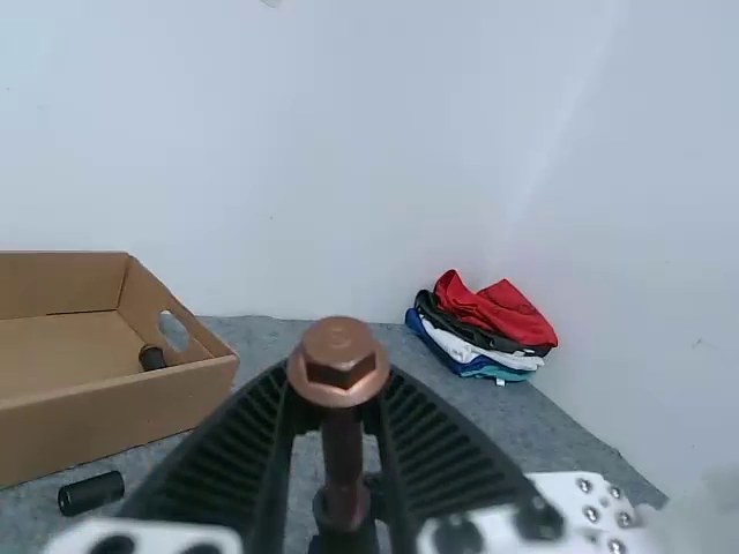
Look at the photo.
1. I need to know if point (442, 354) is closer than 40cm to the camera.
No
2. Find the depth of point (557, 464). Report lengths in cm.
Approximately 60.6cm.
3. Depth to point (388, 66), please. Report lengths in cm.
Looks like 58.5cm.
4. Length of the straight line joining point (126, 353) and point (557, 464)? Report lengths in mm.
approx 481mm
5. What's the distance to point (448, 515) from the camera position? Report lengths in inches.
3.0in from the camera.
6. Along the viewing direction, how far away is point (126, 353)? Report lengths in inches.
It's 18.8in away.
